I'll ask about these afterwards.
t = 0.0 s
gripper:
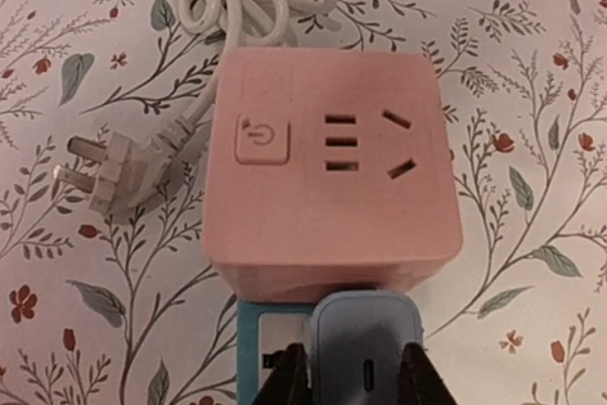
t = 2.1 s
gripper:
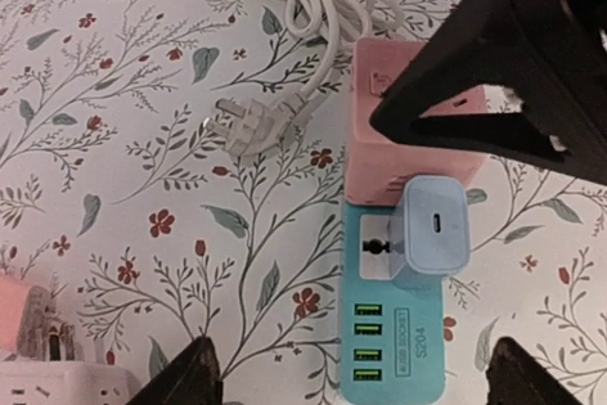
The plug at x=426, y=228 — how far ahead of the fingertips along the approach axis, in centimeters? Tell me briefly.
7.8 cm ahead.

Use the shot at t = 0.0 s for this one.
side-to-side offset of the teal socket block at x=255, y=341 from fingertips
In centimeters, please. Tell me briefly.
3.2 cm left, roughly.

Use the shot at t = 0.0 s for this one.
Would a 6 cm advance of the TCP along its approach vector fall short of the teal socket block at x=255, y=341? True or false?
False

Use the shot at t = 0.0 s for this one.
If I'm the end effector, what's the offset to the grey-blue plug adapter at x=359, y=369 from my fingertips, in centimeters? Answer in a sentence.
Move 0.1 cm right, 0.3 cm down and 0.1 cm forward.

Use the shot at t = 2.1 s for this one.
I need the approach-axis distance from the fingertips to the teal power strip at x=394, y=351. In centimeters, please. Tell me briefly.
About 6.5 cm.

